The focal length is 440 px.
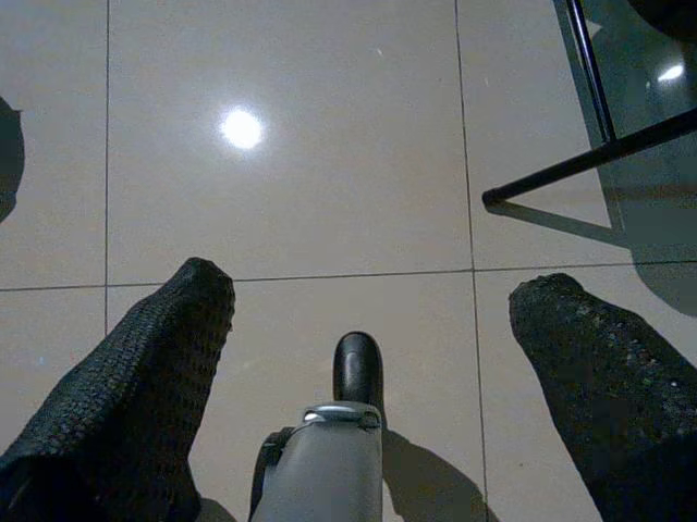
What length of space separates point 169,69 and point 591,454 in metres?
0.79

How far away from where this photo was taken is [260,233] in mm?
683

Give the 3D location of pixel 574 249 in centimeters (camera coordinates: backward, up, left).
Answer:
(-65.6, 0.9, -33.5)

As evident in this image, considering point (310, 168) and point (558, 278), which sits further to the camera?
point (310, 168)

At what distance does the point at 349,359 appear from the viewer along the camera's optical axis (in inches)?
24.89

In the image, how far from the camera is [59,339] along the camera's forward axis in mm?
699

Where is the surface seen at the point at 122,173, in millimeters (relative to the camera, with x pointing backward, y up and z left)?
(-706, 132, 363)

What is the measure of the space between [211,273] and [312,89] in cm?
64.7

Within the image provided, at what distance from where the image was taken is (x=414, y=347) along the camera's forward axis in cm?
65.4

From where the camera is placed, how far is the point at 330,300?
0.67 metres

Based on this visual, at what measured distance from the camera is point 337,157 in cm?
67.8

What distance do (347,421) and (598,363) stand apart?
0.30 m

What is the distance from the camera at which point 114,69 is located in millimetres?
717

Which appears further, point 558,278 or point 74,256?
point 74,256

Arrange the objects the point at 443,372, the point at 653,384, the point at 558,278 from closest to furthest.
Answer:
the point at 653,384
the point at 558,278
the point at 443,372

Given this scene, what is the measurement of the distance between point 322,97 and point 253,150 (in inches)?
5.41

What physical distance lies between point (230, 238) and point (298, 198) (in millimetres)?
124

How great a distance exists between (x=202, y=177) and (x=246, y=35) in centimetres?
23.8

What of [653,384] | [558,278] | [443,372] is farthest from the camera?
[443,372]

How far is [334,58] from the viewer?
68.8 centimetres

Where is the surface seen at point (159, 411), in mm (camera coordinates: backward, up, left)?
(-68, -24, 29)

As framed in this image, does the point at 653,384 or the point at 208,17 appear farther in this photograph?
the point at 208,17

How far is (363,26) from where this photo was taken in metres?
0.69
